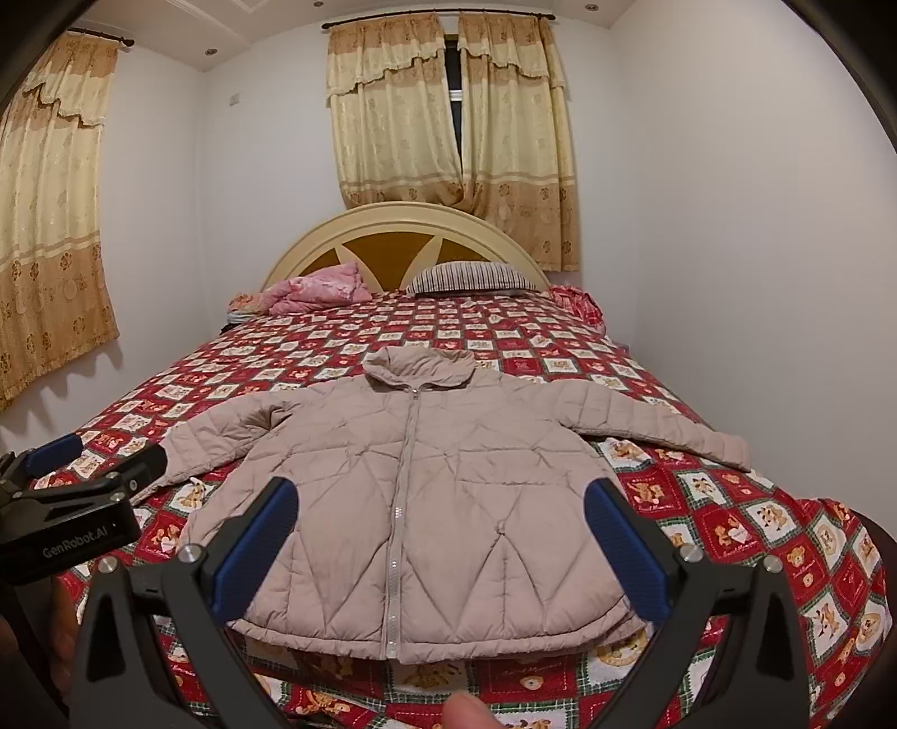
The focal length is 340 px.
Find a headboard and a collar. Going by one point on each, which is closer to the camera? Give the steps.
Headboard: pixel (393, 236), depth ≈ 191.5 cm
Collar: pixel (418, 368), depth ≈ 75.6 cm
Compare the depths: 75.6 < 191.5
Answer: collar
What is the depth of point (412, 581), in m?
0.27
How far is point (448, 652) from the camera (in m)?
0.22
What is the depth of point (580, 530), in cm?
29.0
